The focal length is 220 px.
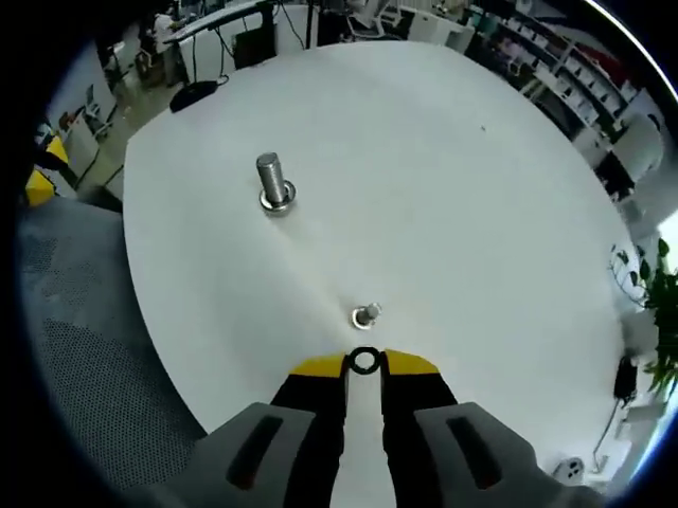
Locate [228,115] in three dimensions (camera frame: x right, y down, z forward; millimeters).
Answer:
(-203, -220, 264)

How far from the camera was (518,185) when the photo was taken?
0.921 feet

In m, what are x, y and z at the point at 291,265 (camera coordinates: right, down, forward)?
(-0.057, 0.010, 0.194)

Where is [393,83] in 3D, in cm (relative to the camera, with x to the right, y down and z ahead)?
(7.4, -33.5, 34.2)

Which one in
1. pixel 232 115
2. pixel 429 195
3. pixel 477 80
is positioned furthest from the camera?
pixel 477 80

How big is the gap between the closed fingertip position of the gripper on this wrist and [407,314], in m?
0.07

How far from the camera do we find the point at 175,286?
6.70 inches

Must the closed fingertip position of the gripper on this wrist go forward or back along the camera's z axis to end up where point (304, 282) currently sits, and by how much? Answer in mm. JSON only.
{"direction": "forward", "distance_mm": 63}

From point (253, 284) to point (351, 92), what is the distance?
1.098ft

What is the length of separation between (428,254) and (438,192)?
0.08 meters

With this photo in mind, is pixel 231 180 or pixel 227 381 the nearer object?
pixel 227 381

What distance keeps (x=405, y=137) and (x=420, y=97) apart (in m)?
0.15

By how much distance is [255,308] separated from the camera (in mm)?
176

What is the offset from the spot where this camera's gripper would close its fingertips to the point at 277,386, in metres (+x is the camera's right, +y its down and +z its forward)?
(-0.077, 0.055, 0.027)

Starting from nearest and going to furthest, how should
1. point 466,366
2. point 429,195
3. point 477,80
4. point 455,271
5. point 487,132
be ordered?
point 466,366 < point 455,271 < point 429,195 < point 487,132 < point 477,80

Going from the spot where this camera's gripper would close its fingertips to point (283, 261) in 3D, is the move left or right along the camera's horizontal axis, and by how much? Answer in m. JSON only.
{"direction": "left", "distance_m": 0.076}

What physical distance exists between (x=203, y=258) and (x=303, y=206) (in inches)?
4.52

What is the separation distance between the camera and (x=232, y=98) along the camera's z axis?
28.4 cm

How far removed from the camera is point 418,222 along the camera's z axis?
0.740ft

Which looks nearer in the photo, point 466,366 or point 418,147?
point 466,366

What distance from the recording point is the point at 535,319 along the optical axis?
203 millimetres

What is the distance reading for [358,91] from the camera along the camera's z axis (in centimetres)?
31.2

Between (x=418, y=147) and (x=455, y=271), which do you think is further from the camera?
(x=418, y=147)

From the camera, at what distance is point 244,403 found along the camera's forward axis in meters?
0.14

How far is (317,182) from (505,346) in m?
0.27

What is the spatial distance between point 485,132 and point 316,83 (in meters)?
0.32

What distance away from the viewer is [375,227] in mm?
218
